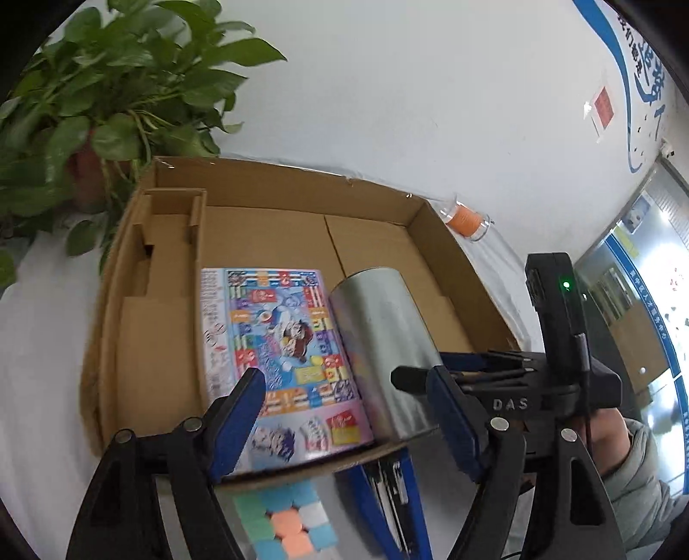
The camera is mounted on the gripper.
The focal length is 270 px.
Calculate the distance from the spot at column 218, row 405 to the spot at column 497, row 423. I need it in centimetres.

9.1 cm.

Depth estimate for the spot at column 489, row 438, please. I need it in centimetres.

6.0 cm.

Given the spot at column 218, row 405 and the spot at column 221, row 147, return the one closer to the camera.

The spot at column 218, row 405.

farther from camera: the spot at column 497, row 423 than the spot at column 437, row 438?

No.

